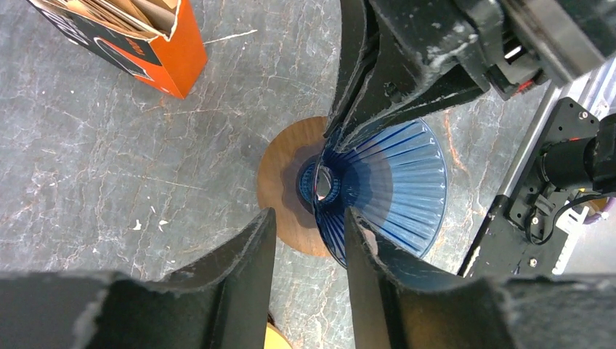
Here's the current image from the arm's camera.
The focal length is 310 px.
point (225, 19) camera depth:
36.2 centimetres
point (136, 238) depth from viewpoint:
32.6 centimetres
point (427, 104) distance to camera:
13.9 centimetres
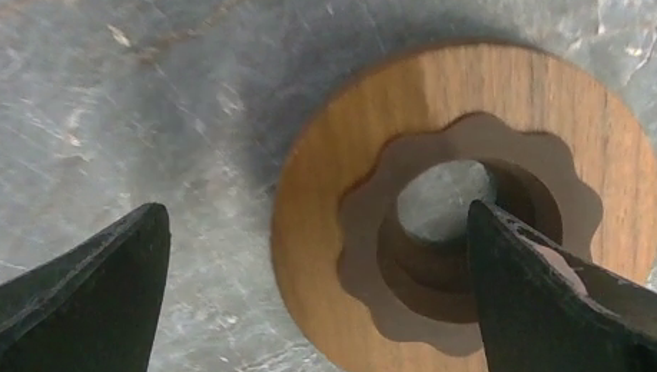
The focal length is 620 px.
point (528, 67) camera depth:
14.0 centimetres
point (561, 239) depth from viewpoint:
15.8 centimetres
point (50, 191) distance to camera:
17.8 centimetres
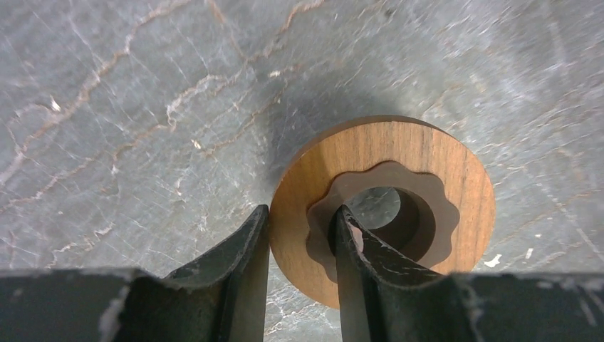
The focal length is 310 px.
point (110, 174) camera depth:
18.2 centimetres
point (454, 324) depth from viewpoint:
3.7 centimetres
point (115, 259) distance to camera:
20.2 centimetres
